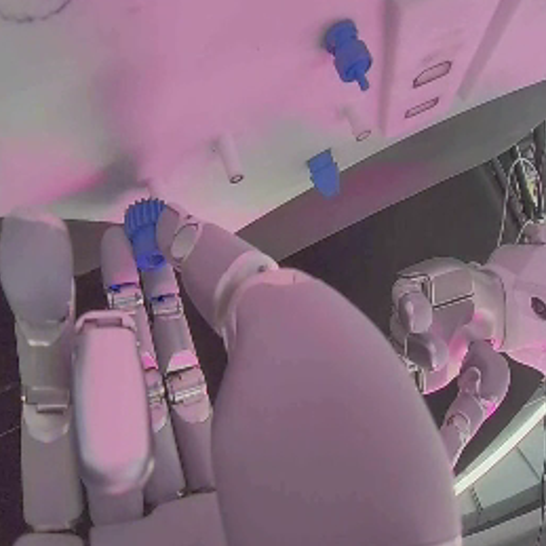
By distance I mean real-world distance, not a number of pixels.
Euclidean distance the spot at (x=412, y=140) to the spot at (x=129, y=51):
10.5 inches
the spot at (x=188, y=171) distance to camera:
6.0 inches
deeper object, the spot at (x=412, y=140) vs the spot at (x=129, y=51):
the spot at (x=412, y=140)
the spot at (x=224, y=180) compared to the spot at (x=237, y=199), nearer:
the spot at (x=224, y=180)
lens-to-spot at (x=108, y=55) distance:
2.6 inches
depth reading for the spot at (x=241, y=112):
5.0 inches
estimated 3D distance, the spot at (x=237, y=199) to the spot at (x=188, y=171):
3.0 inches
